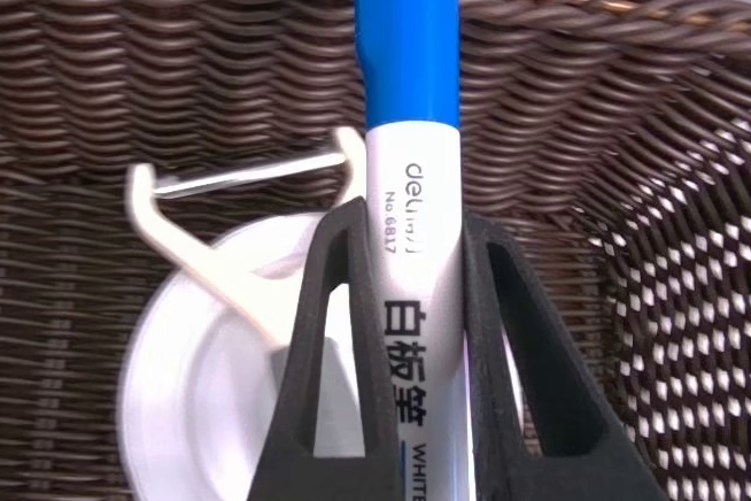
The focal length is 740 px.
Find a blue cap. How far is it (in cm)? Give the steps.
Position in the image: (407, 21)
Opposite edges: (356, 15), (457, 13)
Span in the image = √((457 - 356)² + (15 - 13)²) = 101 px
Actual span ≈ 2.1 cm
Distance from the camera = focal length × actual span / span in the image = 740 × 2.1 / 101 = 15.4 cm
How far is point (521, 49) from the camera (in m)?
0.190
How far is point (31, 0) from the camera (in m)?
0.176
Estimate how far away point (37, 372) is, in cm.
22.4
